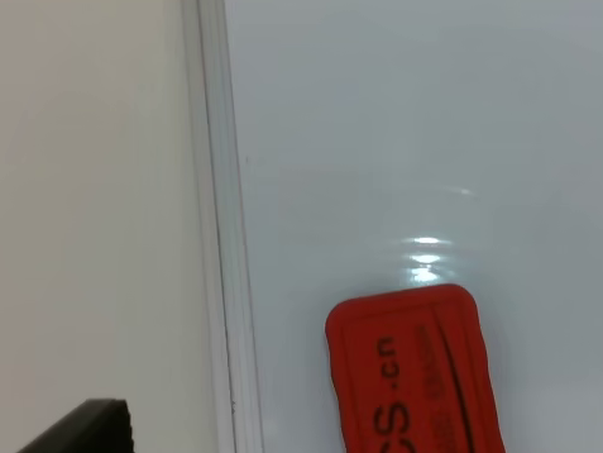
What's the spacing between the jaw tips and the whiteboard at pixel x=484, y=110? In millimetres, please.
201
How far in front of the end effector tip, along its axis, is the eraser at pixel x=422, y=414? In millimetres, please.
117
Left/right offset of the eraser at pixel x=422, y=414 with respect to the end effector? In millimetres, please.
17 to the right
